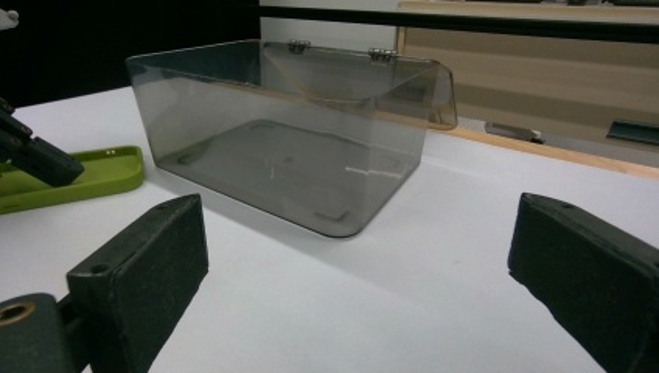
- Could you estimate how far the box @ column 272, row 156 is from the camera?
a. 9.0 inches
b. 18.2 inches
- a
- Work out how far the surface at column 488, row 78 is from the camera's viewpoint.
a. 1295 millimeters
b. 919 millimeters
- a
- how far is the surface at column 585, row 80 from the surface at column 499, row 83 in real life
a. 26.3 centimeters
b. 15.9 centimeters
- a
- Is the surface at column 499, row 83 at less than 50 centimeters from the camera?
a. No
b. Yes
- a
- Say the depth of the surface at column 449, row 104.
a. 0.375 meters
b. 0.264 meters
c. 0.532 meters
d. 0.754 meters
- a
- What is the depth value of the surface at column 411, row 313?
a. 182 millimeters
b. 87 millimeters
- a
